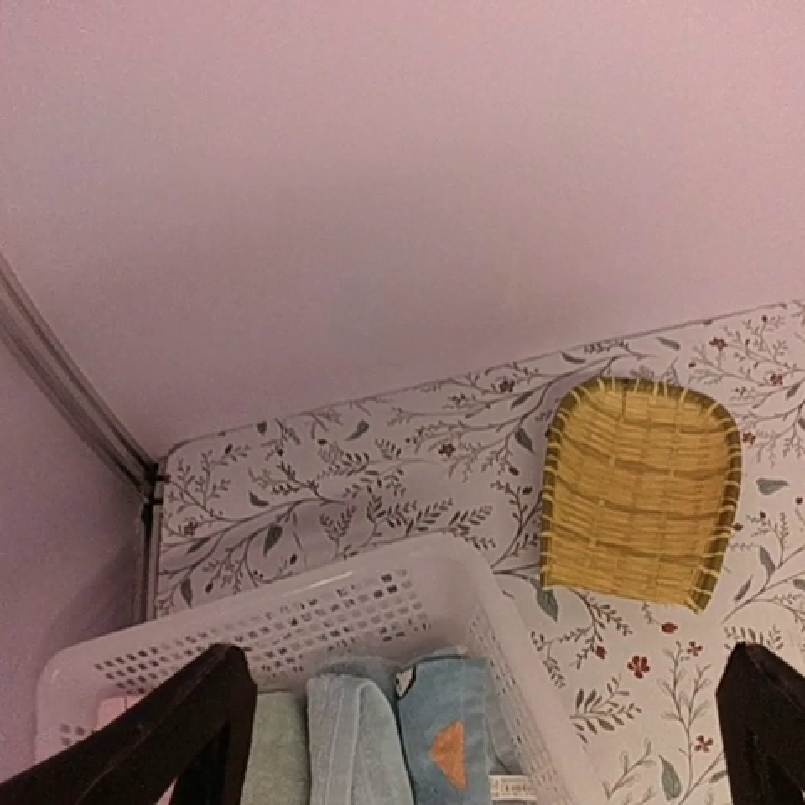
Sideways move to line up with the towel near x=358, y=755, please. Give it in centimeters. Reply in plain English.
The lateral shift required before the jaws line up with the towel near x=358, y=755 is 8.0 centimeters to the left.
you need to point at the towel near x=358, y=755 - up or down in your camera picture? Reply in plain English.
To be aimed dead at the towel near x=358, y=755, I should move in my camera view down.
